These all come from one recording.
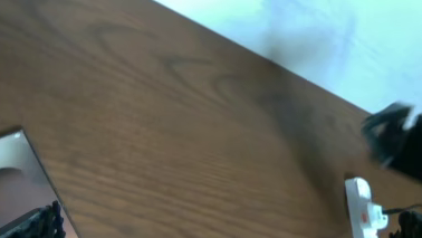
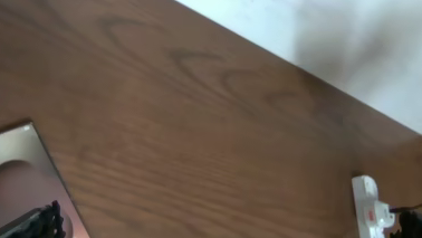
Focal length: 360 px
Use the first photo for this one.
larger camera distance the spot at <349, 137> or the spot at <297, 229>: The spot at <349, 137>.
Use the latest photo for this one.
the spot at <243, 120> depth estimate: 60 cm.
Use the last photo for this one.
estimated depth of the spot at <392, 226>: 76 cm.
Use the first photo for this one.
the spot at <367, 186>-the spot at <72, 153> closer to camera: The spot at <72, 153>.
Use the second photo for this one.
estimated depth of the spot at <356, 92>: 86 cm.
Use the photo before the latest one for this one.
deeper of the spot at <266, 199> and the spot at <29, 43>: The spot at <266, 199>.
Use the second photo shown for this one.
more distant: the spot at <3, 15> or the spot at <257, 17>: The spot at <257, 17>.
